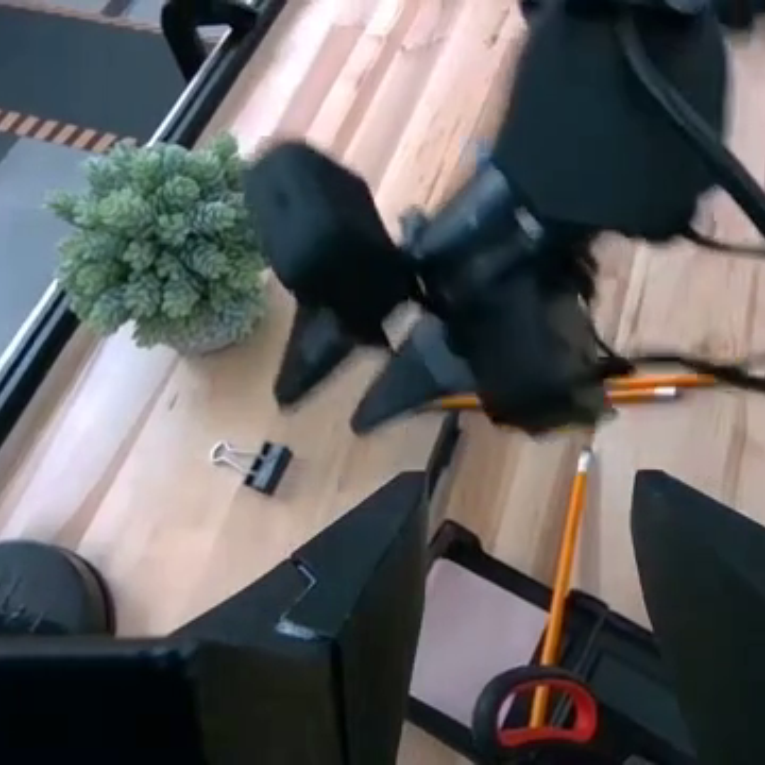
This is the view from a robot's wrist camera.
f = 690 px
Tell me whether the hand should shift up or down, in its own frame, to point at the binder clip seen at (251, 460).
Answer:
Down
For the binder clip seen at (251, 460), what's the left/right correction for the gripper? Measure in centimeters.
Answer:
Left by 16.8 cm
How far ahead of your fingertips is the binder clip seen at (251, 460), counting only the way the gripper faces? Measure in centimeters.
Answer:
32.9 cm
